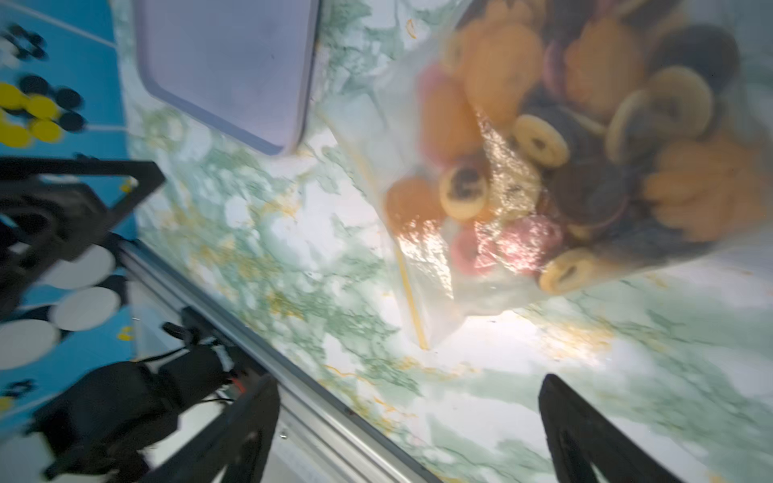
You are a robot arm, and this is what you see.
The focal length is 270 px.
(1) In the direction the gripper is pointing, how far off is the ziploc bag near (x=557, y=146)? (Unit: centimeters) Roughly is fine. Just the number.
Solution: 7
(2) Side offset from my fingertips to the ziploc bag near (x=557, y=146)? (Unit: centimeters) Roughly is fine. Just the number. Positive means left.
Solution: -7
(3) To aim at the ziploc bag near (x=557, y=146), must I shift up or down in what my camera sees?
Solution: up
